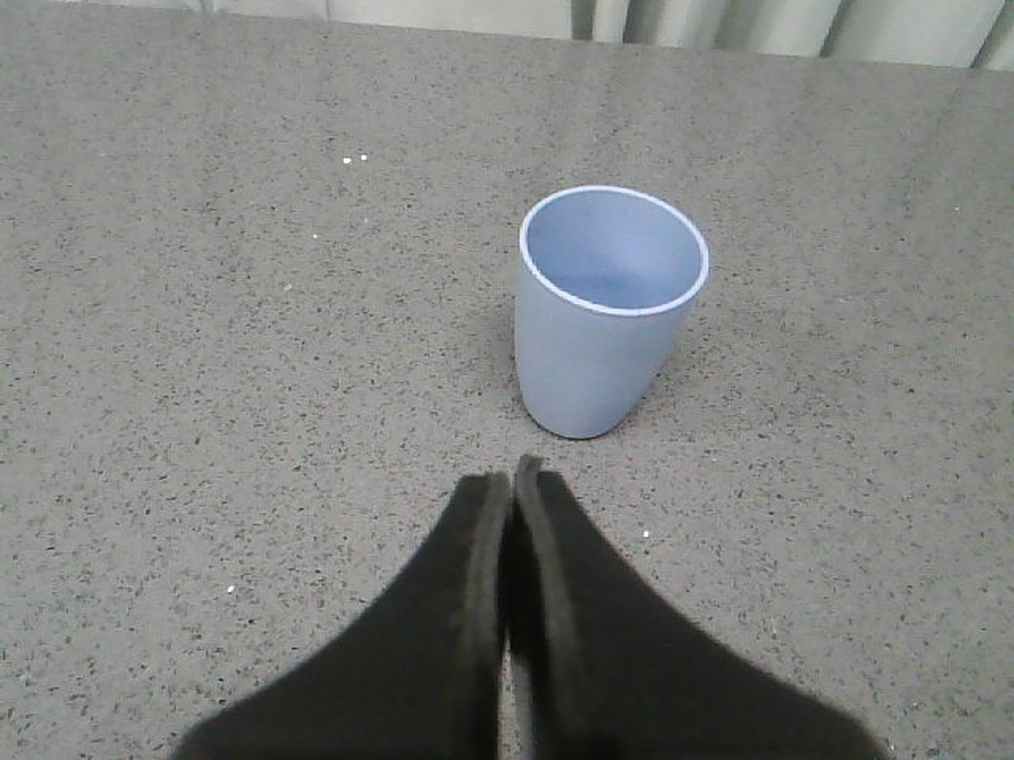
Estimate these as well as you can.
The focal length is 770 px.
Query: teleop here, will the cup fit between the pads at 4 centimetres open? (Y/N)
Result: N.
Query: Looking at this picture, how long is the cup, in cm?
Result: 11.6
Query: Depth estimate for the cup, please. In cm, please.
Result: 36.7
